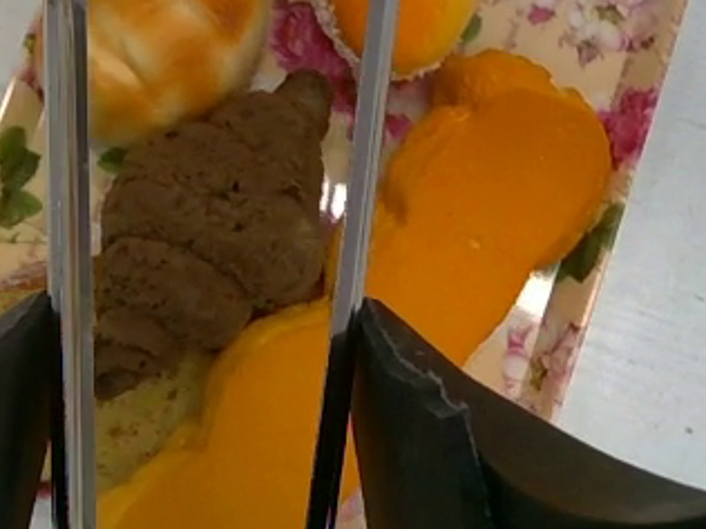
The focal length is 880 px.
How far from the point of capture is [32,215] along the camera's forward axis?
1.004 feet

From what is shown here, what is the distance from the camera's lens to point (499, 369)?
1.023 ft

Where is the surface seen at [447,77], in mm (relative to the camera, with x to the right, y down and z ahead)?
(31, -62, 291)

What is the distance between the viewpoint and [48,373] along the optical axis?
13.6 centimetres

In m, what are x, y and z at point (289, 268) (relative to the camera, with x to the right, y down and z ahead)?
(-0.019, 0.001, 0.253)

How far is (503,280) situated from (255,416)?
9.0cm

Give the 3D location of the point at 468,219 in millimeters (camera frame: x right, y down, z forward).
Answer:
(35, -14, 279)

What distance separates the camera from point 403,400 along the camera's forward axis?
0.346 feet

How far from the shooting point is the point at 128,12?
0.863 ft

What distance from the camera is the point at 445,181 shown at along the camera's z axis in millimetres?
276

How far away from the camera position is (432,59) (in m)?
0.28

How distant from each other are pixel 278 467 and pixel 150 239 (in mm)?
77

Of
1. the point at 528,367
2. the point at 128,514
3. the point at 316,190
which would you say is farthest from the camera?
the point at 528,367

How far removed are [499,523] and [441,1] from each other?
221 millimetres

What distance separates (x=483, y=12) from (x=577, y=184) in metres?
0.07

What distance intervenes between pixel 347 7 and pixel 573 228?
0.10 m

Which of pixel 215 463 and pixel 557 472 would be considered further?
pixel 215 463

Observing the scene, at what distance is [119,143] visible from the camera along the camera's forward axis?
11.09 inches

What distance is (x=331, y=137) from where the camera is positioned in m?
0.31

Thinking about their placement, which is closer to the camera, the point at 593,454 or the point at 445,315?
the point at 593,454

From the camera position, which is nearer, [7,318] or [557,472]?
[557,472]

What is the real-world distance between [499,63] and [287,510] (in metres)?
0.16

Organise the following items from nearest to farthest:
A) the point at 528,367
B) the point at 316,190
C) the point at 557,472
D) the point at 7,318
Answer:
the point at 557,472 < the point at 7,318 < the point at 316,190 < the point at 528,367
